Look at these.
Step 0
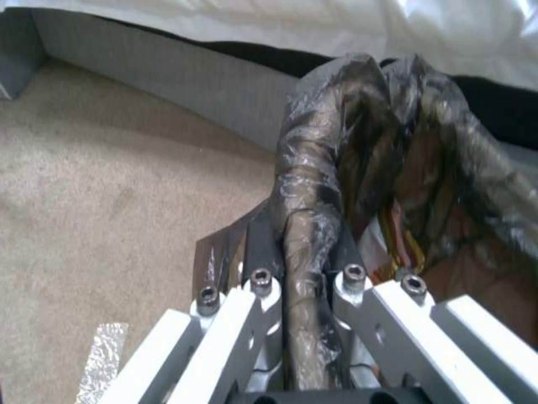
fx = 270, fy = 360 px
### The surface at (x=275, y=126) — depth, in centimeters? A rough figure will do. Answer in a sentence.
It's roughly 69 centimeters from the lens.

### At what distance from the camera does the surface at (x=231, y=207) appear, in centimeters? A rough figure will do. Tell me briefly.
Around 62 centimeters.

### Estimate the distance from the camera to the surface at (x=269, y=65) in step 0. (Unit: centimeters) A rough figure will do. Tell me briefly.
About 60 centimeters.

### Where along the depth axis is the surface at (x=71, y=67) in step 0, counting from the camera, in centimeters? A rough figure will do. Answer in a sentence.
It's roughly 70 centimeters from the lens.

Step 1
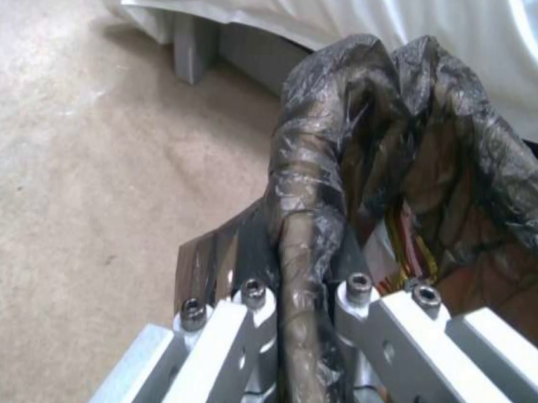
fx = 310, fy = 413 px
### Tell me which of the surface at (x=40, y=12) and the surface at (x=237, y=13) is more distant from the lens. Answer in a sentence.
The surface at (x=40, y=12), it's more distant.

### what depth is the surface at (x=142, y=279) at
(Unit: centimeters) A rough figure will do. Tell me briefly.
Around 53 centimeters.

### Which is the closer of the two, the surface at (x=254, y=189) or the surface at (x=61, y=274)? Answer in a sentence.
The nearer one is the surface at (x=61, y=274).

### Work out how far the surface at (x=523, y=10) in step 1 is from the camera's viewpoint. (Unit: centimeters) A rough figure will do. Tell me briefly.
About 43 centimeters from the camera.

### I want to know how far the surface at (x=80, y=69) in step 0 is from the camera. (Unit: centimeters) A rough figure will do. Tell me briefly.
71 centimeters or so.

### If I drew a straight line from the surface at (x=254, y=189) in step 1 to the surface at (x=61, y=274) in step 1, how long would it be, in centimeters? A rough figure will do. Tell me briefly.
Estimated: 38 centimeters.

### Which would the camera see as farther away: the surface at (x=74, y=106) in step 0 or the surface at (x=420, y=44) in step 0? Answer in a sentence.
The surface at (x=74, y=106) in step 0, it's more distant.

